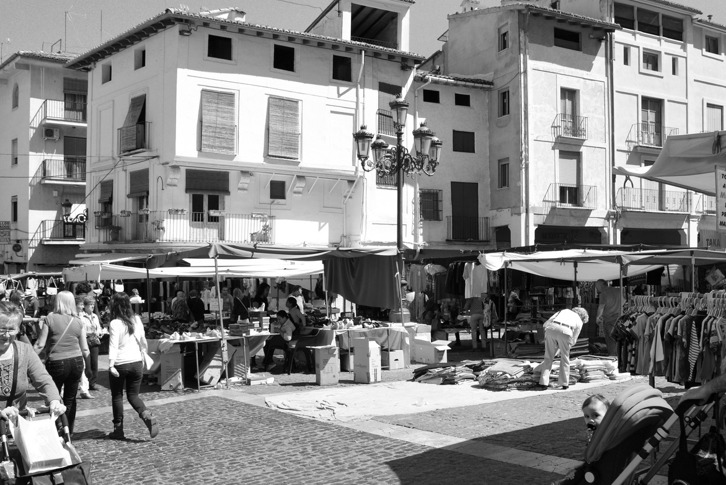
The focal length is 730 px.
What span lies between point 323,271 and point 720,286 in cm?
966

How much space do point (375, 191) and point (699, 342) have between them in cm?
2421

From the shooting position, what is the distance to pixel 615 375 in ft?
40.4

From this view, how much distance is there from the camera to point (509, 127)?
100 ft

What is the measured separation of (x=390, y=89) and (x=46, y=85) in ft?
60.6

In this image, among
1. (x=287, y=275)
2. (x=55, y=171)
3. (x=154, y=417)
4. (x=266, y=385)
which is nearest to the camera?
(x=154, y=417)

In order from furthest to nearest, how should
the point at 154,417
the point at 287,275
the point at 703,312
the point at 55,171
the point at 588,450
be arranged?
the point at 55,171, the point at 287,275, the point at 154,417, the point at 703,312, the point at 588,450

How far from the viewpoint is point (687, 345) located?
21.2ft

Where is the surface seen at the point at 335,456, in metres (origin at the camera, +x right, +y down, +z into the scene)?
(-0.27, 2.16, 7.36)

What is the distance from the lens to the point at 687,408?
3.80 meters

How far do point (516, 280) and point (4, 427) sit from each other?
2553 cm

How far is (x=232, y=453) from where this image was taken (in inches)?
302

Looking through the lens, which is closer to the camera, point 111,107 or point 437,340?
point 437,340

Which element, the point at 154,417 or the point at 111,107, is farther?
the point at 111,107

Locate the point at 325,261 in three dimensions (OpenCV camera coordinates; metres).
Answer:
(-0.81, 0.42, 16.11)

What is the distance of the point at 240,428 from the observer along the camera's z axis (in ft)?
29.5

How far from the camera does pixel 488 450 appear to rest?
290 inches

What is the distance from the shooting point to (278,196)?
1142 inches

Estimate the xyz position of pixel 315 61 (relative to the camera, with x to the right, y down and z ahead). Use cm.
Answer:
(-189, -725, 2925)

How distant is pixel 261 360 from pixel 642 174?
10901 mm

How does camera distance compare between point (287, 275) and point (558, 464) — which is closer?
point (558, 464)

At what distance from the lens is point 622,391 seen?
412 centimetres

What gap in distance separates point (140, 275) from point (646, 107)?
2403 cm
